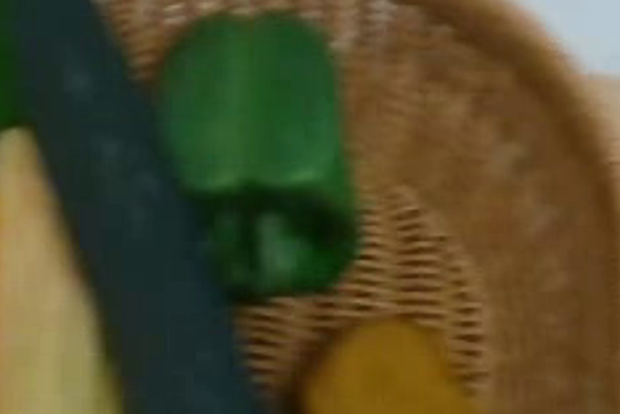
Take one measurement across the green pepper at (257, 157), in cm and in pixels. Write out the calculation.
Real span ≈ 9.0 cm
Opposite edges: (238, 16), (276, 292)
Span in the image = √((276 - 238)² + (292 - 16)²) = 279 px
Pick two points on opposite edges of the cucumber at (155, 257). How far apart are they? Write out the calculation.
Real span ≈ 3.5 cm
Opposite edges: (87, 282), (202, 241)
Span in the image = √((202 - 87)² + (282 - 241)²) = 122 px
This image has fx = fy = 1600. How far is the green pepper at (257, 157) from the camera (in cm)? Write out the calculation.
Depth = focal length · real span / span in the image = 1600 · 9.0 / 279 = 51.6 cm
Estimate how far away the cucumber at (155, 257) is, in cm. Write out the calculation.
Depth = focal length · real span / span in the image = 1600 · 3.5 / 122 = 45.9 cm
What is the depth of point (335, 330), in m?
0.539
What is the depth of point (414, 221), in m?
0.562
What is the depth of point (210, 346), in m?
0.455
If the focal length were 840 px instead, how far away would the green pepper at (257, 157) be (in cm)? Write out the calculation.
Depth = focal length · real span / span in the image = 840 · 9.0 / 279 = 27.1 cm
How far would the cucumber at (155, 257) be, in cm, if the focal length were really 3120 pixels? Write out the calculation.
Depth = focal length · real span / span in the image = 3120 · 3.5 / 122 = 89.5 cm
